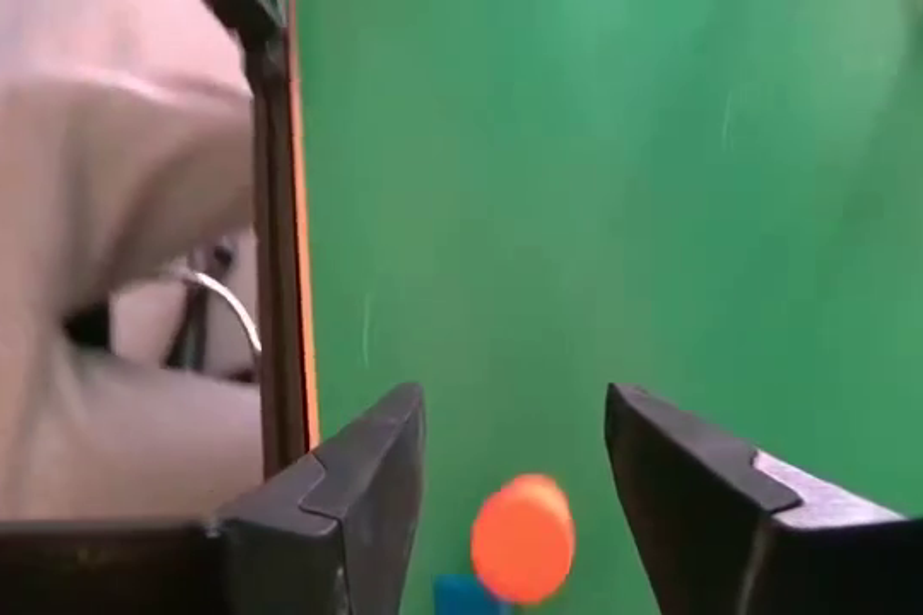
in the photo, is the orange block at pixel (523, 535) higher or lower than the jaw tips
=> The orange block at pixel (523, 535) is lower in the photo.
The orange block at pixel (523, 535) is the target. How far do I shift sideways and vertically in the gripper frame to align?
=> You'd move 0.004m right and 0.062m down.
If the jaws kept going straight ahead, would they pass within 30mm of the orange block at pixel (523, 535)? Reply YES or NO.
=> NO.
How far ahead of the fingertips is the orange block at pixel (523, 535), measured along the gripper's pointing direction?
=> The orange block at pixel (523, 535): 0.031m.
